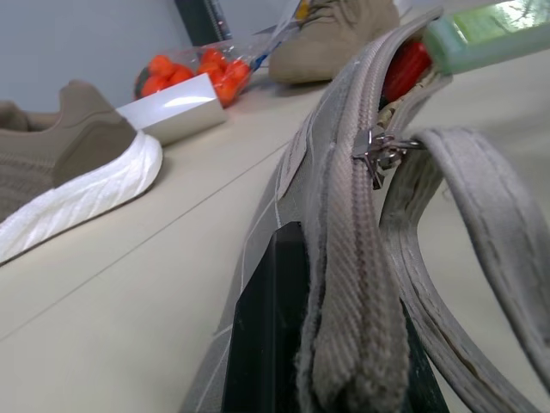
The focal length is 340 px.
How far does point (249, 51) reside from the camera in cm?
49.6

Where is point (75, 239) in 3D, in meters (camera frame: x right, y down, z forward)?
(-0.171, 0.027, 0.288)

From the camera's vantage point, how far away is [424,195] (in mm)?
90

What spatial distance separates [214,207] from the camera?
25.3cm

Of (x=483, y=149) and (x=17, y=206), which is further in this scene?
(x=17, y=206)

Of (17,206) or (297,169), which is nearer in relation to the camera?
(297,169)

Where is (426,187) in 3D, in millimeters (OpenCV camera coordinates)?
(38, -5, 84)

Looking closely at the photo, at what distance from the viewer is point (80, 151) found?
29.1 centimetres

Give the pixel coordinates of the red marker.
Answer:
(406, 70)

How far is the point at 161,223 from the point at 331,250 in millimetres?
219

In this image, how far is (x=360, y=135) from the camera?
0.255 feet

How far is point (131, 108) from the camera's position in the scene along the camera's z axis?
1.193ft

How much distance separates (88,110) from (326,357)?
1.023 ft

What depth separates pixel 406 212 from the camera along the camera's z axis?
9.5 centimetres

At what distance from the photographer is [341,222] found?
63 mm

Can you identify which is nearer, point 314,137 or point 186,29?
point 314,137

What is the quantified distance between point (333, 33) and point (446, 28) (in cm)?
31.3

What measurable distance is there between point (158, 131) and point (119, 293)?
0.230 m
